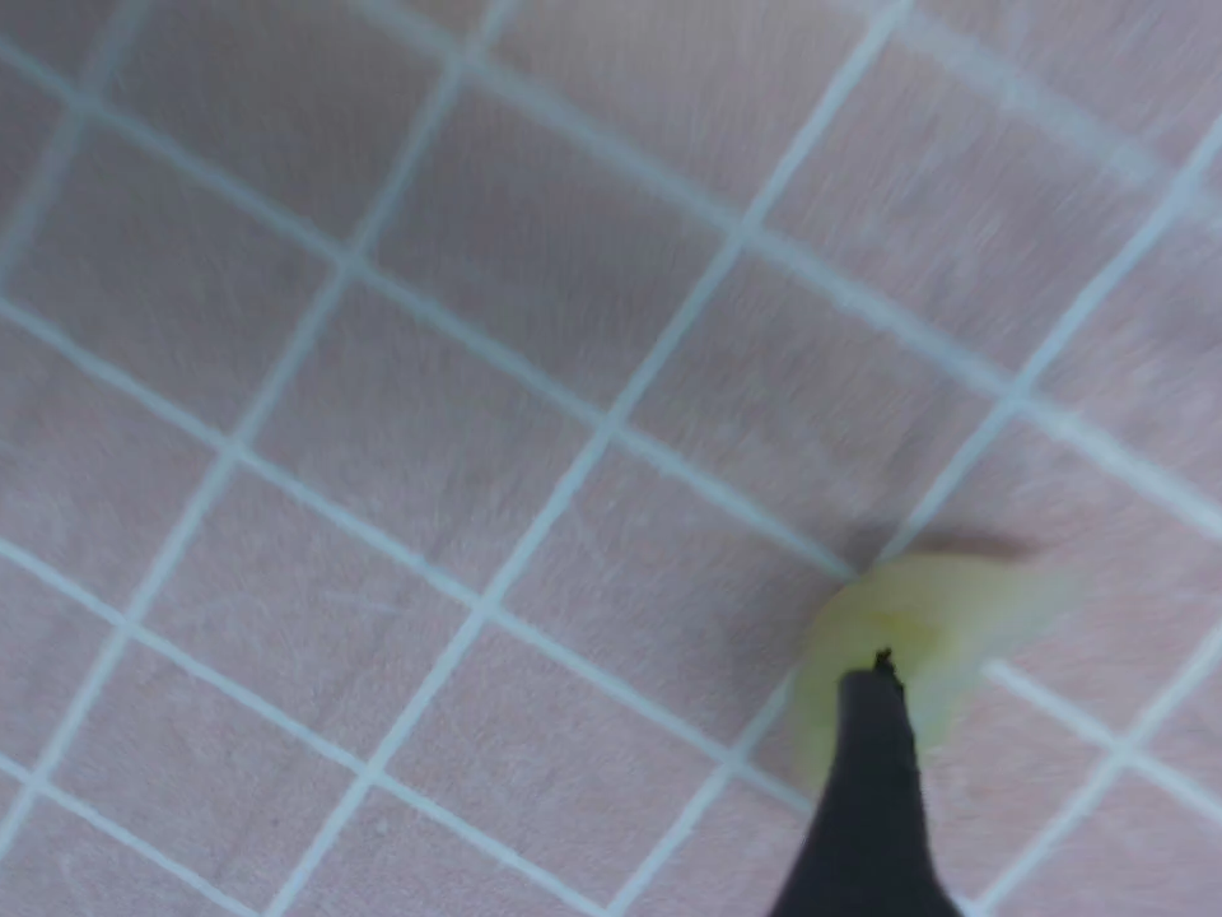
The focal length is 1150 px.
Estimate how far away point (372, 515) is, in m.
0.193
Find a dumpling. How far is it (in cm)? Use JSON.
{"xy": [924, 618], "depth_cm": 18.6}
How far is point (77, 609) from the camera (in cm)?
20.3
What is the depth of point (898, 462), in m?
0.182
